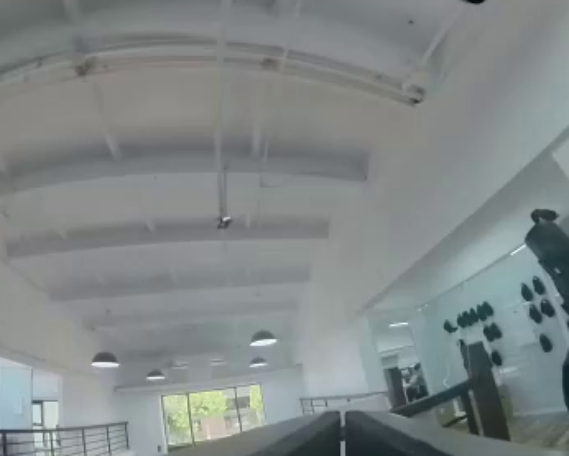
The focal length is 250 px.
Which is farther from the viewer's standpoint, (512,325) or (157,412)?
(157,412)

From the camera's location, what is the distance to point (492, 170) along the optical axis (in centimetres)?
135.5

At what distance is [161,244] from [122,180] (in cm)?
132.9

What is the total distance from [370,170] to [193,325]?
5608mm

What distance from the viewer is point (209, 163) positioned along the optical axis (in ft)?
8.921

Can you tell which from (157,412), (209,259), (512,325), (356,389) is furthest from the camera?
(157,412)

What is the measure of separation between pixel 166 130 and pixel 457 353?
5.117 m

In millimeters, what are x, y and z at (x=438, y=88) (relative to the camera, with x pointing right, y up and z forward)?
(1267, 1320, 1892)

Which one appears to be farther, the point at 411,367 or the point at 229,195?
the point at 411,367

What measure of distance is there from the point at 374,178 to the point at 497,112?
64.75 inches

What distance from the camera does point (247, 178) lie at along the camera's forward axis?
2.877 metres

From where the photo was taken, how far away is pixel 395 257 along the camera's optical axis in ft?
7.883

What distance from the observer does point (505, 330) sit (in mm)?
2417

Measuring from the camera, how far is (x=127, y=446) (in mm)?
4664

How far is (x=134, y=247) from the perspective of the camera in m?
3.854

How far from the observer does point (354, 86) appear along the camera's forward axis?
1.966 meters

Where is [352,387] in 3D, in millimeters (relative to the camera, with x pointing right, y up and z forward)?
(1096, -2701, 3519)

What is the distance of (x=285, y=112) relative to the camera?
2.445 metres

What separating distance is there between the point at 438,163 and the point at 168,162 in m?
2.590

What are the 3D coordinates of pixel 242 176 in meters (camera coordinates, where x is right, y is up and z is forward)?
(-0.464, 0.565, 2.846)

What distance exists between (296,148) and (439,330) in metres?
3.892

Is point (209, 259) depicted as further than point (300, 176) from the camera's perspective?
Yes

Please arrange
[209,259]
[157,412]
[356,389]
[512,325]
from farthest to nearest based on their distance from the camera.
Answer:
[157,412]
[209,259]
[356,389]
[512,325]
